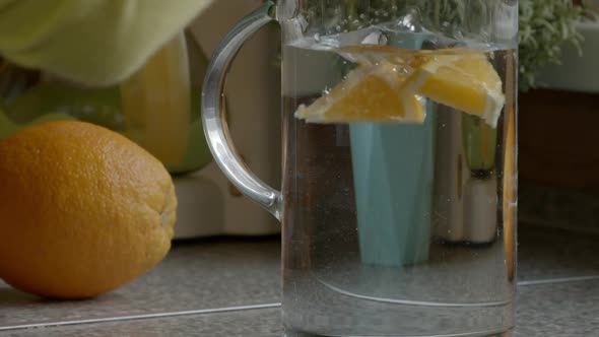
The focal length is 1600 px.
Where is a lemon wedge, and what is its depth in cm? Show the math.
Pixel: (367, 98)
Edge pixels: (297, 109), (420, 98)
Size in pixels = √((420 − 297)² + (109 − 98)²) = 123 px
Actual size ≈ 5.5 cm
Depth = focal length × actual size ÷ size in pixels = 1600 × 5.5 ÷ 123 = 71.5 cm
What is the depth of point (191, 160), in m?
1.052
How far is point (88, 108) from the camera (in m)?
1.026
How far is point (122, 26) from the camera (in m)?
0.918
